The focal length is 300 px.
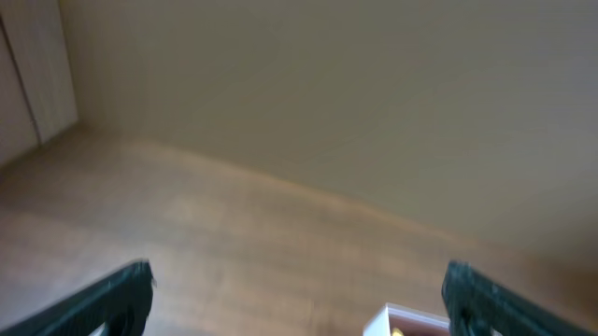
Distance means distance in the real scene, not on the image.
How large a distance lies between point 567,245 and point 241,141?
846 mm

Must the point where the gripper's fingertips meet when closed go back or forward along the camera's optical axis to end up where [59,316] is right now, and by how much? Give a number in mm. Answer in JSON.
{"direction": "back", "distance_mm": 35}

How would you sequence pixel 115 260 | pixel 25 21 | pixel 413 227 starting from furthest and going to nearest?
pixel 413 227 → pixel 25 21 → pixel 115 260

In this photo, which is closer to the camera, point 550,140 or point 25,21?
point 25,21

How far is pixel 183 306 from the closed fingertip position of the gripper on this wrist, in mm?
443

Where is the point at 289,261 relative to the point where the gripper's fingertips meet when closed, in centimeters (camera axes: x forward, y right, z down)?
(47.0, -2.0, 13.9)

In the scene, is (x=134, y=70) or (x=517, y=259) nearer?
(x=134, y=70)

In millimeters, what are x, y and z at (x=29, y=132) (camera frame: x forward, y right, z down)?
(597, -539, -74)

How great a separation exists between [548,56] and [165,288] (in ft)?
2.362

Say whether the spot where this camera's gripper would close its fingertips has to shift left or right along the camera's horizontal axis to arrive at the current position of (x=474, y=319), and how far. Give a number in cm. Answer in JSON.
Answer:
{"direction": "right", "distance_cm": 4.7}

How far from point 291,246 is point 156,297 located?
24.5cm

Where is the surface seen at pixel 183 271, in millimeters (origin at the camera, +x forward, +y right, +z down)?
(503, -194, 170)

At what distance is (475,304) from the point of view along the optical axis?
0.078 m

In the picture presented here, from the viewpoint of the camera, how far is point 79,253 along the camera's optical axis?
1.582 ft

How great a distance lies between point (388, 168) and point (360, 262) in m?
0.222

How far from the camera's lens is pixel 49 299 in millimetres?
424

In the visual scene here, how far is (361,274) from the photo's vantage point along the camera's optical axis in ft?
1.906

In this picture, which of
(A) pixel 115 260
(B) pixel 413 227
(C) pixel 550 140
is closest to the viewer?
(A) pixel 115 260

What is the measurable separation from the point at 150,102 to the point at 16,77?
22.2 centimetres

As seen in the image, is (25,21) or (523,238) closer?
(25,21)

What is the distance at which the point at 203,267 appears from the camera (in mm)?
516

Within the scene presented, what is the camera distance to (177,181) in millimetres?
644

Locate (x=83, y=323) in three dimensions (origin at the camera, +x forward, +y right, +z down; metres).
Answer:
(0.066, -0.047, 0.034)

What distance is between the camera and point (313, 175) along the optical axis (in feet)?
2.424

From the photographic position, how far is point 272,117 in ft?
2.141

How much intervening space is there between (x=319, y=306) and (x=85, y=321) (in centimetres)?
49.7

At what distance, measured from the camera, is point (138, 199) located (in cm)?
58.5
